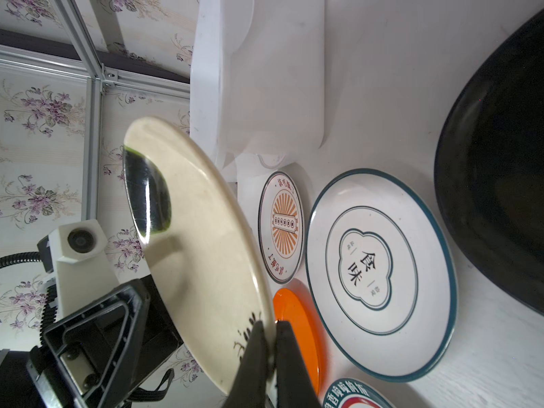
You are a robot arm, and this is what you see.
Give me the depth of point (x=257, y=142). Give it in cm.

approximately 27.0 cm

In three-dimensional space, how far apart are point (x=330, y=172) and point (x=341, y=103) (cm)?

approximately 7.8 cm

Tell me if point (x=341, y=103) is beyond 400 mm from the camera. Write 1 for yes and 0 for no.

0

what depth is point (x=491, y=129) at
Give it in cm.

approximately 14.0 cm

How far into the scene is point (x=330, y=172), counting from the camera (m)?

approximately 0.294 m

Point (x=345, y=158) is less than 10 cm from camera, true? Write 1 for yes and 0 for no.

0

